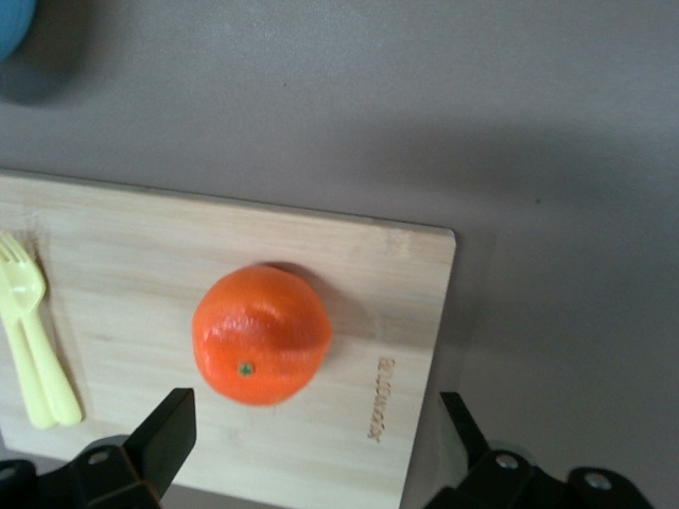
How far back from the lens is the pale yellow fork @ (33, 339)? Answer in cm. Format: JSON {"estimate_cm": 28.0}
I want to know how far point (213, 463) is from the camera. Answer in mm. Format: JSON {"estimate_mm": 316}
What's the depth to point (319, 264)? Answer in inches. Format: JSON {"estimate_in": 9.5}
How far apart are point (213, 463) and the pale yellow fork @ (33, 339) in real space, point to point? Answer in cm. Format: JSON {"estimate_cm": 15.7}
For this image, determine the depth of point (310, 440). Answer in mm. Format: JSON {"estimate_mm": 293}
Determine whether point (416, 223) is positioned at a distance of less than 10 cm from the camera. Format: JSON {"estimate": false}
